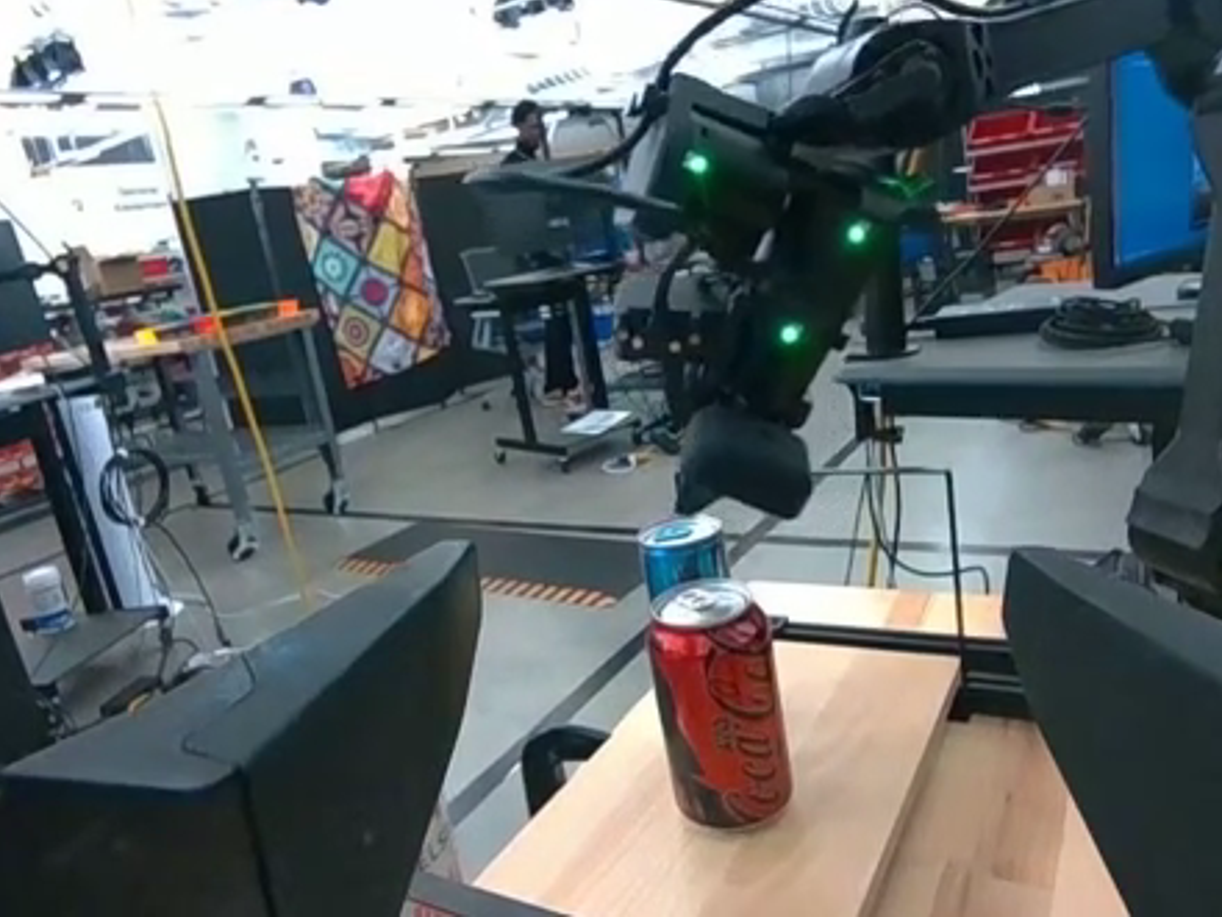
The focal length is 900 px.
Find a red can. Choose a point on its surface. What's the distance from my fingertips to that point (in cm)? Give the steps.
Where the fingertips would meet: at (747, 582), depth ~ 11.0 cm
Red can: at (715, 671), depth ~ 45.3 cm
Forward = object depth - fingertip depth = 45.3 - 11.0 = 34.3 cm
Right of the fingertips ~ 1.6 cm
Down from the fingertips ~ 10.5 cm
Distance = sqrt(forward**2 + right**2 + down**2) = sqrt(34.3**2 + 1.6**2 + 10.5**2) = 35.9 cm
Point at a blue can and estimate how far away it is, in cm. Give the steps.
Position in the image: (684, 551)
Edge pixels: (643, 564), (723, 541)
Size in pixels = sqrt((723 - 643)**2 + (564 - 541)**2) = 83 px
Physical size ~ 5.0 cm
Depth = focal length * physical size / size in pixels = 900 * 5.0 / 83 = 54.2 cm
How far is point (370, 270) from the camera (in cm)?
558.4
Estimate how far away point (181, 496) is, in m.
4.79
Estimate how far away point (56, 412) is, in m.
2.97
